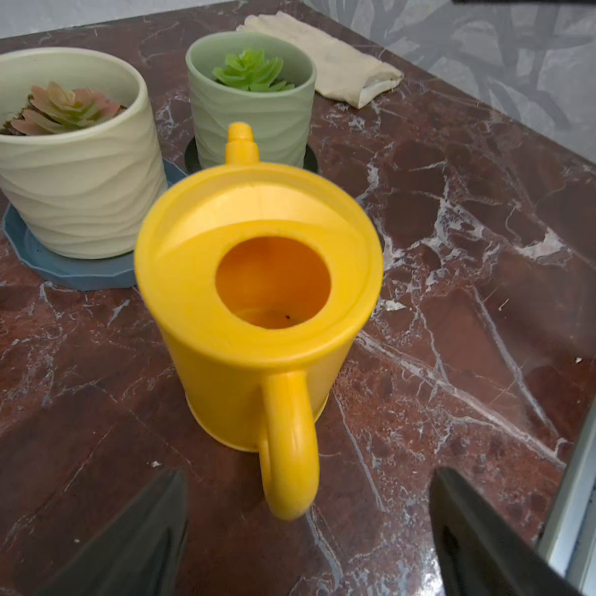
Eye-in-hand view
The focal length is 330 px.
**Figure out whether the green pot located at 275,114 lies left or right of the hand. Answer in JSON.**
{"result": "left"}

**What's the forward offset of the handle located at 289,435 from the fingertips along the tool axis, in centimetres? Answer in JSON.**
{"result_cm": 1.3}

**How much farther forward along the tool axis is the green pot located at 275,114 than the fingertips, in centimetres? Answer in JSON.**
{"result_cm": 21.9}

